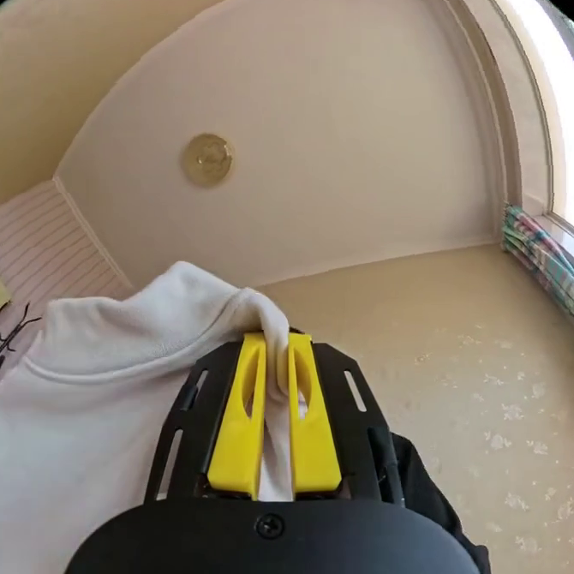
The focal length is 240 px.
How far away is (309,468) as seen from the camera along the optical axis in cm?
5.6

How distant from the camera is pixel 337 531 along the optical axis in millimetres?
34

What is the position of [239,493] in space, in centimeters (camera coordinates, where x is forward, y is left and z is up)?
(5.0, 1.3, -5.6)

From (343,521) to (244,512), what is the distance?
0.077ft

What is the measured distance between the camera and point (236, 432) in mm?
66

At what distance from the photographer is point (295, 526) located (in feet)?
0.116

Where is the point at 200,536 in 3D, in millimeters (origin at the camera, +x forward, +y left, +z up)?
(31, 20, -53)

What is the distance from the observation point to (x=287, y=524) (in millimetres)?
36

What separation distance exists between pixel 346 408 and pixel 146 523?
0.072 meters

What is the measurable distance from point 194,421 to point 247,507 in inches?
1.46

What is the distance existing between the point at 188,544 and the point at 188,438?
3.5 centimetres

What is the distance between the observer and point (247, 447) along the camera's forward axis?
0.201 ft

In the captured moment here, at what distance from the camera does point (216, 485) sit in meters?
0.049

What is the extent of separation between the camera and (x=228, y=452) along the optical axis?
5.9 cm

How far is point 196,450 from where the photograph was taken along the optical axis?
0.192 feet

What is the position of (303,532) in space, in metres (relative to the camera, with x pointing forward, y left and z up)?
(0.034, -0.004, -0.052)
